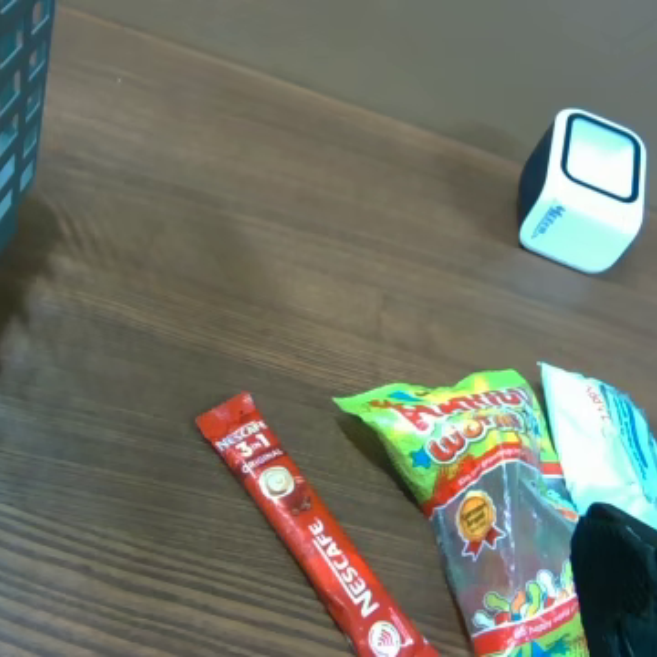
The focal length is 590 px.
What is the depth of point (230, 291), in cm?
39.2
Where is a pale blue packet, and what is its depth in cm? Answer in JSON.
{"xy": [617, 473], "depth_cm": 33.5}
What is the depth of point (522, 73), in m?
0.578
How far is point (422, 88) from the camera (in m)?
0.604
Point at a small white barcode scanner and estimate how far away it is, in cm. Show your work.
Location: (584, 174)
Edges: (557, 260), (612, 122)
Apparent size = sqrt((612 - 557)^2 + (260 - 122)^2) = 149 px
True size ≈ 13.5 cm
Depth = focal length * true size / apparent size = 590 * 13.5 / 149 = 53.5 cm
